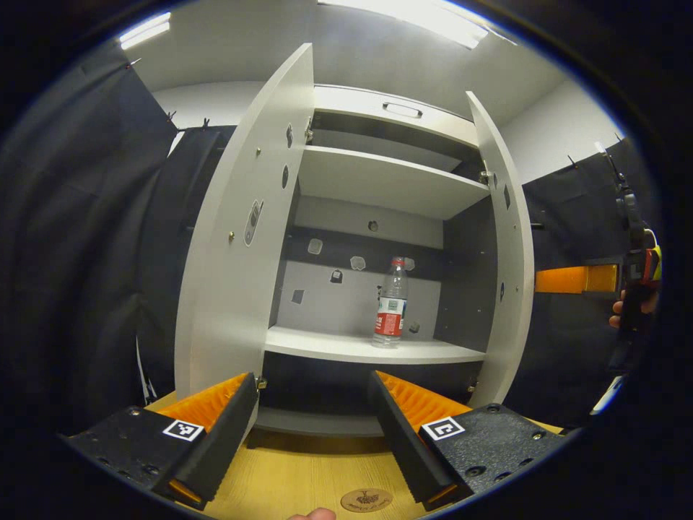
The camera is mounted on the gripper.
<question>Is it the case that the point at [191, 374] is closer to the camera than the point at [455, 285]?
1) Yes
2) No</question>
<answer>1)</answer>
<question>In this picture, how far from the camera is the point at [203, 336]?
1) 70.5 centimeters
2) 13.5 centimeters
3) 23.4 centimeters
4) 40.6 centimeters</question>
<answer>2)</answer>
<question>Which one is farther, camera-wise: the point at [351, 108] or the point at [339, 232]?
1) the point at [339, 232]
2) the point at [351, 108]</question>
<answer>1)</answer>
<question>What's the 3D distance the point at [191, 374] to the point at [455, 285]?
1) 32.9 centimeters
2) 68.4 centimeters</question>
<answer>2)</answer>
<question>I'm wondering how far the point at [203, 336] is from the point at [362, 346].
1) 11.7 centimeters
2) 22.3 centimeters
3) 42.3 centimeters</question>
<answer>3)</answer>
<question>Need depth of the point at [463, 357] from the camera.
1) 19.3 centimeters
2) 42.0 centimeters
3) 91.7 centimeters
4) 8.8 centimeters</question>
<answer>2)</answer>
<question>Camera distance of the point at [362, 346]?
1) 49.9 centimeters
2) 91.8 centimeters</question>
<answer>1)</answer>
